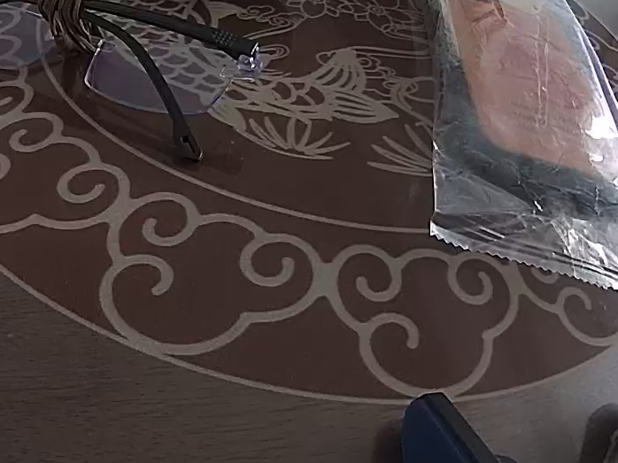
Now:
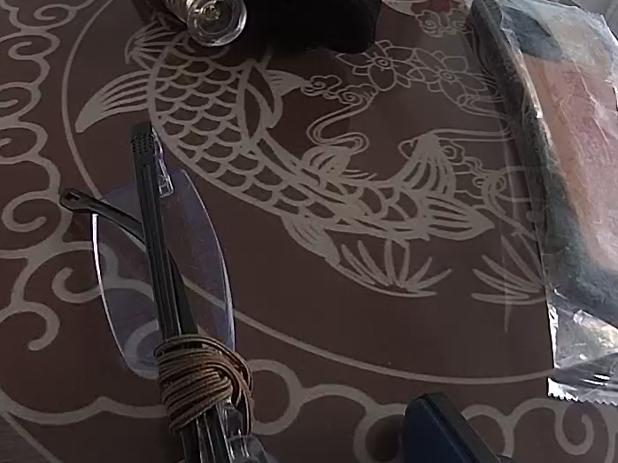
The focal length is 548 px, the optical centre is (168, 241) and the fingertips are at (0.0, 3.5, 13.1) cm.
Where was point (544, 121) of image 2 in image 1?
[454, 35]
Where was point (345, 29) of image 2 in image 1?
out of view
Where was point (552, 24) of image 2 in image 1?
out of view
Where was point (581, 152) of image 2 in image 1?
[487, 60]
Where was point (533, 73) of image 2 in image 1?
[452, 3]
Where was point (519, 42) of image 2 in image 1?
out of view
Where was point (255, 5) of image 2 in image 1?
out of view
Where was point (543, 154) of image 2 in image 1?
[445, 57]
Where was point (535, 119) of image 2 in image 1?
[444, 34]
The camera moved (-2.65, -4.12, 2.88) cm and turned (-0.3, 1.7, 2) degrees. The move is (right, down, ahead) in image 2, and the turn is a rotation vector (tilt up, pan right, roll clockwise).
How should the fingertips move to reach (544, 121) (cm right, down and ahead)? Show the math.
Match in image 1: (454, 35)
Lens distortion: too large to triangulate
Depth by eye ≈ 15.2 cm
Right of the camera ≈ 12.9 cm
Down from the camera ≈ -4.1 cm
Offset = (right, down, depth) - fingertips = (12.9, -4.1, 15.2) - (0.0, 3.5, 13.1) = (12.9, -7.6, 2.1) cm
Between the fingers? no
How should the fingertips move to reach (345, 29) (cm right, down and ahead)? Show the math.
Match in image 1: out of view, so can't triangulate
Depth by eye ≈ 15.9 cm
Right of the camera ≈ 5.6 cm
Down from the camera ≈ -6.8 cm
Offset = (right, down, depth) - fingertips = (5.6, -6.8, 15.9) - (0.0, 3.5, 13.1) = (5.6, -10.3, 2.8) cm
Between the fingers? no
